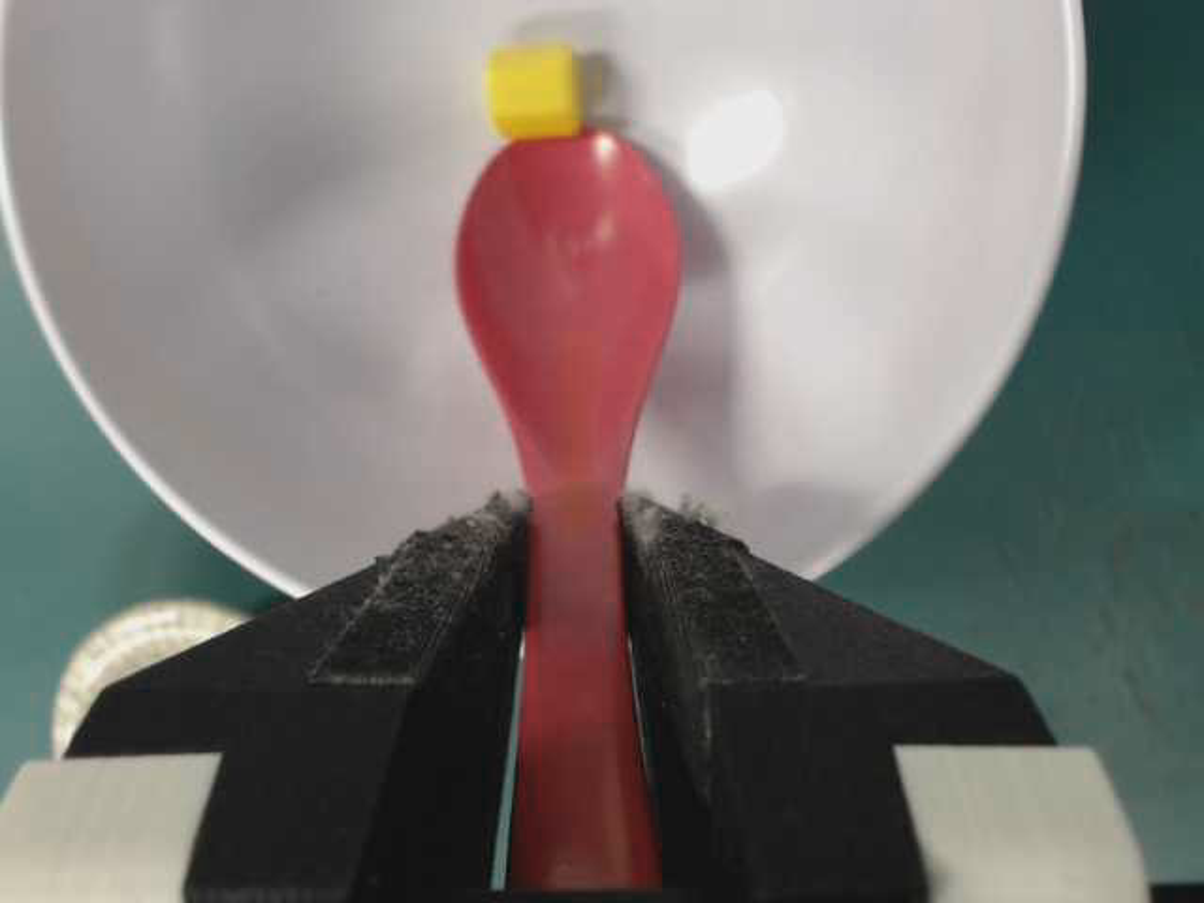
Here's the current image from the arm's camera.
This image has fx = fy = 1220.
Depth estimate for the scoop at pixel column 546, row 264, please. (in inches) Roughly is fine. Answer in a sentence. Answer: From the viewpoint of this photo, the scoop at pixel column 546, row 264 is 7in away.
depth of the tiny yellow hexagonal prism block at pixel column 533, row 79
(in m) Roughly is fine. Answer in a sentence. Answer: From the lens, the tiny yellow hexagonal prism block at pixel column 533, row 79 is about 0.20m away.
